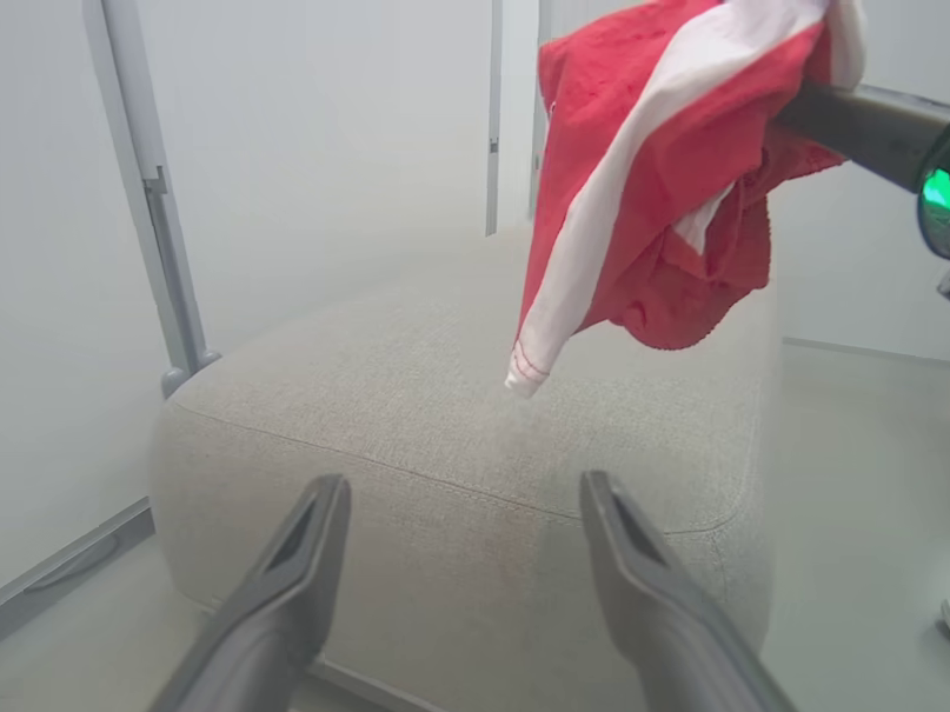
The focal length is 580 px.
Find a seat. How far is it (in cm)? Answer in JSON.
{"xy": [453, 472], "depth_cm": 39.9}
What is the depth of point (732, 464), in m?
0.402
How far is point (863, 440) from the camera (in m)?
1.020
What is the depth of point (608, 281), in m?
0.216
